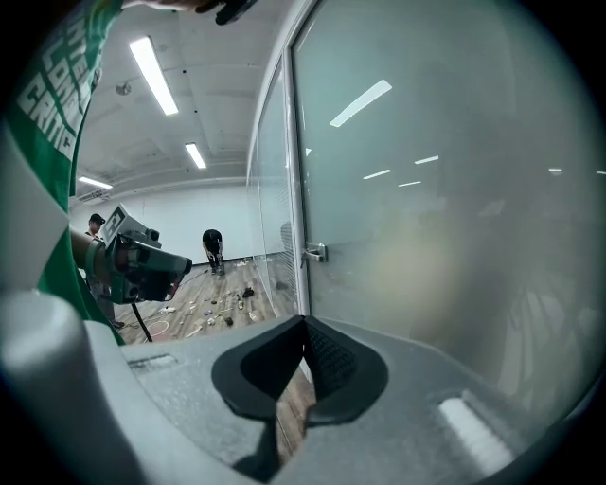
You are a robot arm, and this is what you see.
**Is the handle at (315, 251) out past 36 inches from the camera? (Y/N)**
N

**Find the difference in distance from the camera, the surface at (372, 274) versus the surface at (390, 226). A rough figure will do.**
by 2 inches

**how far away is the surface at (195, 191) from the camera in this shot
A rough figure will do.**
Close to 149 inches.

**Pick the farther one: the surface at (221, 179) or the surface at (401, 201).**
The more distant is the surface at (221, 179).

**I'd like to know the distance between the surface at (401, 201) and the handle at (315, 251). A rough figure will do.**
Around 15 inches.

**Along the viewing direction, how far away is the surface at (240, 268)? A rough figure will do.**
Roughly 149 inches from the viewpoint.

